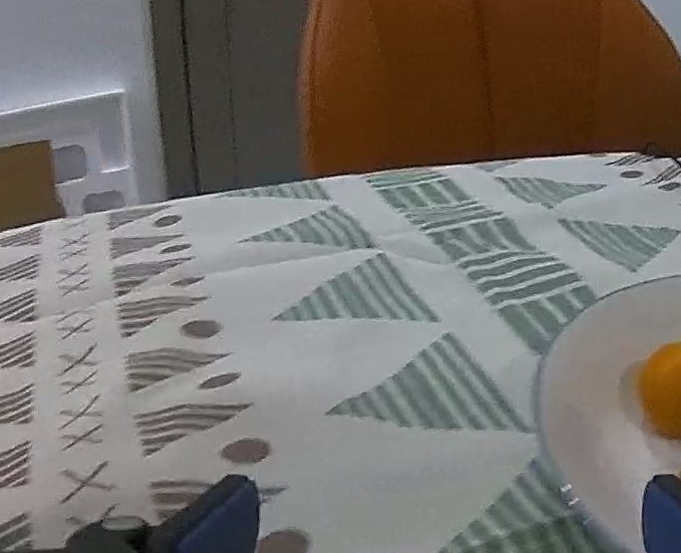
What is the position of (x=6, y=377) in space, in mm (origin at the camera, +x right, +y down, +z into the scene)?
(-158, 45, 321)

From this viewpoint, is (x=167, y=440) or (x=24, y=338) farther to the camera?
(x=24, y=338)

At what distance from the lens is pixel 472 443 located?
268 millimetres

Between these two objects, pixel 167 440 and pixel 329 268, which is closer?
pixel 167 440

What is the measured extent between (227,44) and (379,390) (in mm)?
1410

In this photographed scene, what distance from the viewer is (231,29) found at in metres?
1.553

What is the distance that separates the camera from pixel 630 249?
1.315 ft

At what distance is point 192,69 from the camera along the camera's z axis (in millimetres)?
1570

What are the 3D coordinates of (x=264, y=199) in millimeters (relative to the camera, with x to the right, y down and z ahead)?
(-50, -50, 483)

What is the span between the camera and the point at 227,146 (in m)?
1.667

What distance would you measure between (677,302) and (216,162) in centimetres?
147.3

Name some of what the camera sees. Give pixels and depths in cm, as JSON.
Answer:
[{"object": "patterned cloth", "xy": [114, 364], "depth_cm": 32.3}, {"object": "orange chair", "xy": [493, 55], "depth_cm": 77.8}, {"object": "plate", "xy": [592, 404], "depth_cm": 25.3}]

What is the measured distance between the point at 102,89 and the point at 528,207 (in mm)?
1323

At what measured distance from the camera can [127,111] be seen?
1554 mm

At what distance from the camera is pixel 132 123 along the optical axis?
158.4cm

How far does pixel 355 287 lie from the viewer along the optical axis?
1.221 ft

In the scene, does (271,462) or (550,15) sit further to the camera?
(550,15)

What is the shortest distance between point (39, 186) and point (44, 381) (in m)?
1.355
